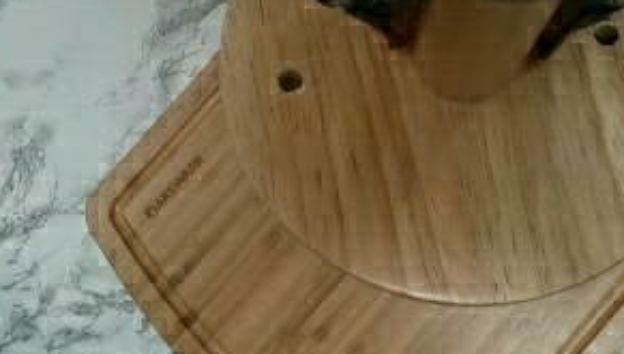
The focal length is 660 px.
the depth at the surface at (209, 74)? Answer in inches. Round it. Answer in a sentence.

The range from the camera to the surface at (209, 74) is 17 inches.

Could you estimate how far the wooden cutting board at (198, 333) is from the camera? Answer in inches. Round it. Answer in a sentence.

Relative to the camera, the wooden cutting board at (198, 333) sits at a depth of 16 inches.

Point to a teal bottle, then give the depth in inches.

I can't tell, because I don't see any teal bottle.

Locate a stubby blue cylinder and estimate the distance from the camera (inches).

There isn't a stubby blue cylinder in this view.

